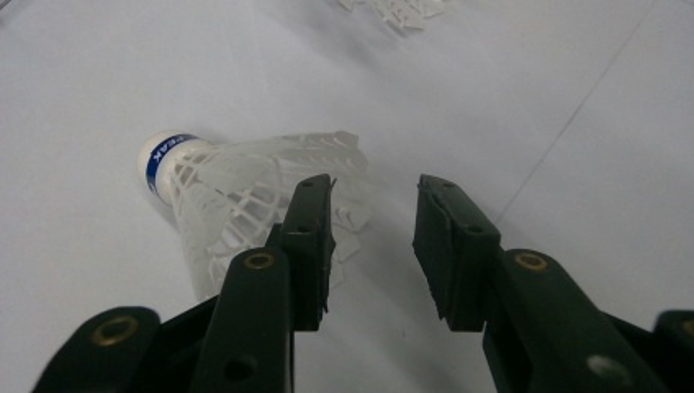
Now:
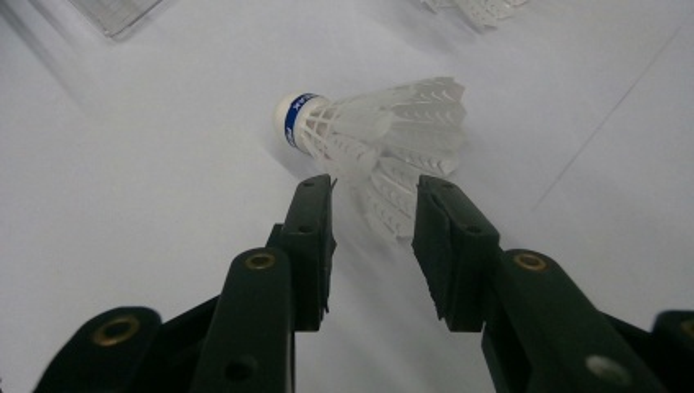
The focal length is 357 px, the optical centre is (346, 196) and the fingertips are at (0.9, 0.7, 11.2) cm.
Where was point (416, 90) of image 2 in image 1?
[304, 136]
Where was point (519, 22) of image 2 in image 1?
[450, 20]
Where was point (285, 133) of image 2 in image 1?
[147, 181]
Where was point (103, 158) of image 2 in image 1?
out of view
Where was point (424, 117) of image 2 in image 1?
[320, 163]
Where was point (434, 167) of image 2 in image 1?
[342, 220]
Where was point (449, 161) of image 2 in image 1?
[359, 212]
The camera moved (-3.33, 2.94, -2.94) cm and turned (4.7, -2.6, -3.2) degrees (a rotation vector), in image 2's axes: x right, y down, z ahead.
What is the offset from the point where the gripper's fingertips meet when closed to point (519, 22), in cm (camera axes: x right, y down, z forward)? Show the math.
Match in image 1: (450, 20)
Lens distortion: small
Without the rotation = (450, 20) rotated by (-4.7, 2.6, 3.2) degrees = (473, 59)
Shift in x = 473 - 519 = -46 px
Pixels from centre = 473 - 346 = 127 px
Depth = (focal length · move right - pixels from centre · move ahead) / shift = (357 · (-3.33) - 127 · (-2.94)) / (-46) = (-1188.81 - (-373.38)) / (-46) = -815.43 / (-46) = 17.7 cm
Right of the camera = (x - centre x) · depth / focal length = (519 - 346) · 17.7 / 357 = 8.6 cm
Down from the camera = (y - centre y) · depth / focal length = (22 - 196) · 17.7 / 357 = -8.6 cm
From the fingertips = (right, down, depth) - fingertips = (8.6, -8.6, 17.7) - (0.9, 0.7, 11.2) = (7.7, -9.3, 6.5) cm
Between the fingers? no
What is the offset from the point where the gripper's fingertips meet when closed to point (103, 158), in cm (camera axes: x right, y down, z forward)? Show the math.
Match in image 1: out of view, so can't triangulate
Depth by eye ≈ 19.1 cm
Right of the camera = (x - centre x) · depth / focal length = (103 - 346) · 19.1 / 357 = -13.0 cm
Down from the camera = (y - centre y) · depth / focal length = (158 - 196) · 19.1 / 357 = -2.0 cm
From the fingertips = (right, down, depth) - fingertips = (-13.0, -2.0, 19.1) - (0.9, 0.7, 11.2) = (-13.9, -2.7, 7.9) cm
Between the fingers? no
